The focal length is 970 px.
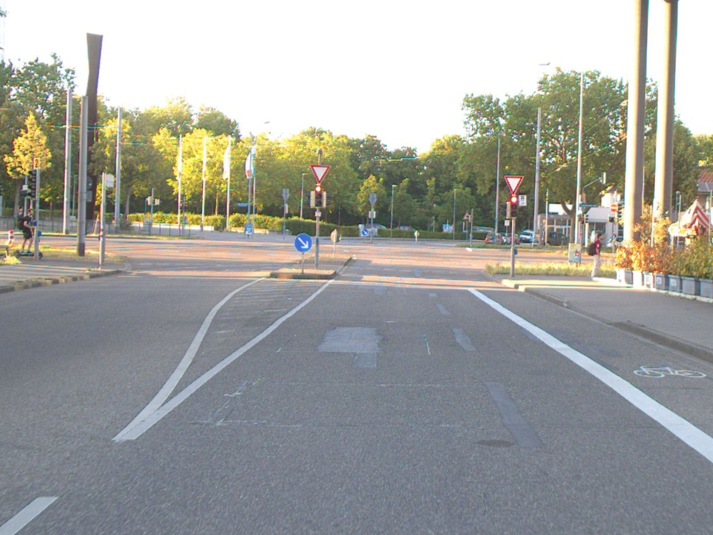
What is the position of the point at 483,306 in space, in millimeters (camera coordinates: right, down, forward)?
(2764, 821, 20976)

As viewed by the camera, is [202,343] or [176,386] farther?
[202,343]

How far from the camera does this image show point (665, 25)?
3450 cm

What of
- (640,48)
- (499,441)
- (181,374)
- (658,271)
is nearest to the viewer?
(499,441)

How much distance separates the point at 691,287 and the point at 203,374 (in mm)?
16744

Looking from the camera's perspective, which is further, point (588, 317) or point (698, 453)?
point (588, 317)

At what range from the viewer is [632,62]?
109 feet

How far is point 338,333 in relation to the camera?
15.0 meters

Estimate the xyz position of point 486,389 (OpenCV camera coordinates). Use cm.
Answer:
(127, 114, 944)

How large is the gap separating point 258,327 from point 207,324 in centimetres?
110

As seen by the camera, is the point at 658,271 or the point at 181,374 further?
the point at 658,271

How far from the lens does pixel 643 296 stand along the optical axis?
79.0ft

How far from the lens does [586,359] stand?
1180 cm

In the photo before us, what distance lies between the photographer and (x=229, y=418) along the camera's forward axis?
8.09m

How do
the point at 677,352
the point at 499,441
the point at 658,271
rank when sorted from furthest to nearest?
the point at 658,271
the point at 677,352
the point at 499,441

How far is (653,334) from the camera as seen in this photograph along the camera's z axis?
14.6m

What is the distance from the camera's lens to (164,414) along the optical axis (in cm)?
828

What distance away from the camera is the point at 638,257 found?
28.6 m

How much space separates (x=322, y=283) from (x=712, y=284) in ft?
37.9

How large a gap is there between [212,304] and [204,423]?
40.9 ft

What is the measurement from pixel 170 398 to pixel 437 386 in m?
2.58

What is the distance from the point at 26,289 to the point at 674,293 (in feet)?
55.2

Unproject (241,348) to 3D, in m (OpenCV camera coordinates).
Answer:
(-1.49, 1.00, 12.83)
